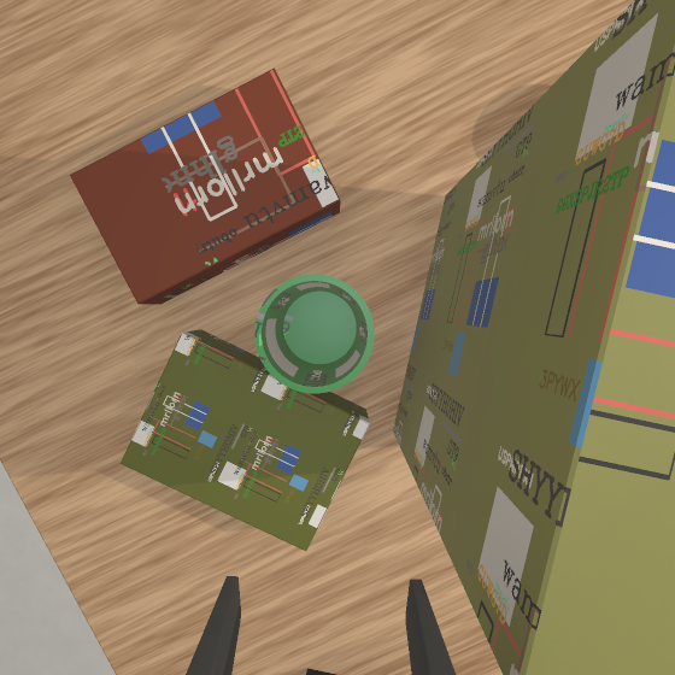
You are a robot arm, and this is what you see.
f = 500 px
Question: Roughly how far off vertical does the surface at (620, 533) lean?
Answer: 90°

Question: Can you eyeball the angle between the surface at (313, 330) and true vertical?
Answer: 90°

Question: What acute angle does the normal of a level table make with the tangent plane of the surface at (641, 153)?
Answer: 1°

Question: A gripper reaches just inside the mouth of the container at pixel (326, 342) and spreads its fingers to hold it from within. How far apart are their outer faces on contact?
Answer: 2 in

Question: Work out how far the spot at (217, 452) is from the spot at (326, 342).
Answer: 4 in

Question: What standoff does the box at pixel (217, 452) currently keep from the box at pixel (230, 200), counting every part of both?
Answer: 1 in

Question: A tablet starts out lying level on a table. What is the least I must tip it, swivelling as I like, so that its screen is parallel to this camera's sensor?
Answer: 3°

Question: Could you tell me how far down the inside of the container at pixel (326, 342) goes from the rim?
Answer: 3 in

